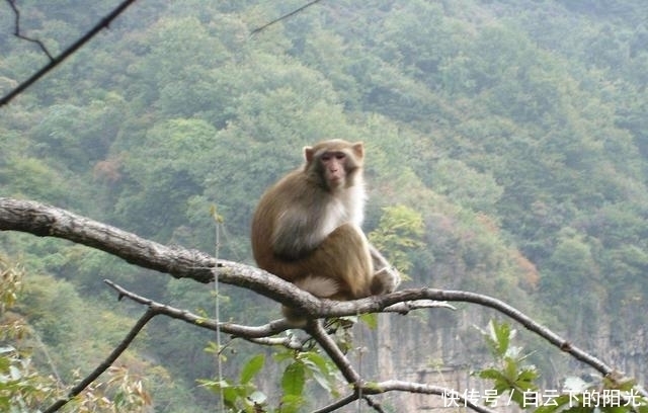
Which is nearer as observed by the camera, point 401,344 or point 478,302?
point 478,302

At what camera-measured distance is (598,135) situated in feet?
172

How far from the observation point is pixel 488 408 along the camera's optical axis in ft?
10.3

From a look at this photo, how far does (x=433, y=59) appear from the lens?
55812 mm

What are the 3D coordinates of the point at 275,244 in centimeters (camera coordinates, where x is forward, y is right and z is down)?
(401, -19, 15)

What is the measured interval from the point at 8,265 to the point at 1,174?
33437 millimetres

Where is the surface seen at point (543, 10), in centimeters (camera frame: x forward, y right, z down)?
(6309, 1377, -1231)

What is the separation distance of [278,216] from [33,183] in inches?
1410

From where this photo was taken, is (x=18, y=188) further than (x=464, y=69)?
No

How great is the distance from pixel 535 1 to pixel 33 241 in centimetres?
4017

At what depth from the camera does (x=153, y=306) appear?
253 cm

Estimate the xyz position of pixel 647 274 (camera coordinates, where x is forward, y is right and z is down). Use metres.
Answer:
(43.12, 13.89, 2.93)

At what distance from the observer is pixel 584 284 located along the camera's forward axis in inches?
1652

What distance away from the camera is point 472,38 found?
5672 cm

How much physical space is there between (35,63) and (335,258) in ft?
142

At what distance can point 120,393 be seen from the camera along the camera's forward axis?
4.66 metres

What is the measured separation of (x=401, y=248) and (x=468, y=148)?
13738 millimetres

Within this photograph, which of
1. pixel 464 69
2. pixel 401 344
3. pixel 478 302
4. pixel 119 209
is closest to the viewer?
pixel 478 302

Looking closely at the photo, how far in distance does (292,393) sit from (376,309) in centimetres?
43

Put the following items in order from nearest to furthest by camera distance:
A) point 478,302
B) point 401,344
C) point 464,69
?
point 478,302 < point 401,344 < point 464,69

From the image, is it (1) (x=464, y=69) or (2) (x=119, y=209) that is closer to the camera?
(2) (x=119, y=209)

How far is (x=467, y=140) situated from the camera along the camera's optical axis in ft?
164

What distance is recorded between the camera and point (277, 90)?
4747cm
